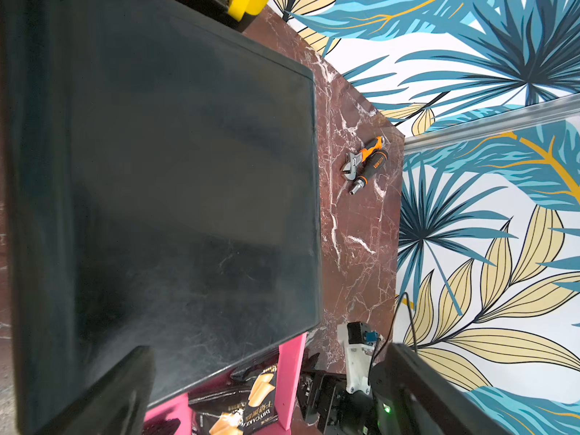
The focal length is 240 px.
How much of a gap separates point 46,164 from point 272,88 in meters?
0.131

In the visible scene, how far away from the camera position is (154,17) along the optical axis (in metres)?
0.115

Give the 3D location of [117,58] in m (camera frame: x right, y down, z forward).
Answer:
(-0.080, -0.069, 0.105)

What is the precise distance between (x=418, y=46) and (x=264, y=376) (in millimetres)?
572

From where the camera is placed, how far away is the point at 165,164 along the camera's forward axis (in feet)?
0.390

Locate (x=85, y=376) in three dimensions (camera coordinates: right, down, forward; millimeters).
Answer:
(-86, 62, 94)

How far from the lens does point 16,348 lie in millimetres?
89

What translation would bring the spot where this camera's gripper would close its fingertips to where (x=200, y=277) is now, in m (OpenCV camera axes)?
(-0.041, -0.019, 0.035)

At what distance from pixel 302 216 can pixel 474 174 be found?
0.695 metres

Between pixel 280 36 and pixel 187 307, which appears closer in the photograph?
pixel 187 307

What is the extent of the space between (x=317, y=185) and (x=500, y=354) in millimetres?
664

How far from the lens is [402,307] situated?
0.748 meters

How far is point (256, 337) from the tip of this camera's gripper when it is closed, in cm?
6.4

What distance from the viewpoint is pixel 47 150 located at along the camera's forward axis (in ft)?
0.302

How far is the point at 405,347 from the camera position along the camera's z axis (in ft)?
0.305

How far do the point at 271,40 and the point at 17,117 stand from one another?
41.1 cm

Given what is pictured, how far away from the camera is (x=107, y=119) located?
4.05 inches

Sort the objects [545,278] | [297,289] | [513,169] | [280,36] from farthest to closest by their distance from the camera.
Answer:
[513,169] > [545,278] > [280,36] > [297,289]

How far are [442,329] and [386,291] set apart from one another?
15.9 cm

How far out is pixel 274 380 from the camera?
239 millimetres

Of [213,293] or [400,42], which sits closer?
[213,293]

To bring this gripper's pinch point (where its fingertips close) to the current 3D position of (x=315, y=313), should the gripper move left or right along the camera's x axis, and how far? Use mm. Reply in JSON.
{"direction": "right", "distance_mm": 27}

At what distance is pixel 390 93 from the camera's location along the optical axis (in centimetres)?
60.6

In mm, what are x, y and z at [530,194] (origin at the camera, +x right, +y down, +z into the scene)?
(541, -48, 601)

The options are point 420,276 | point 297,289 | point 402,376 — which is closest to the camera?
point 402,376

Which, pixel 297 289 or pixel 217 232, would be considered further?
pixel 297 289

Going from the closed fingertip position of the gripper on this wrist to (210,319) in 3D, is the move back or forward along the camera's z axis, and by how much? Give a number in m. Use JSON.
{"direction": "forward", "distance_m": 0.037}
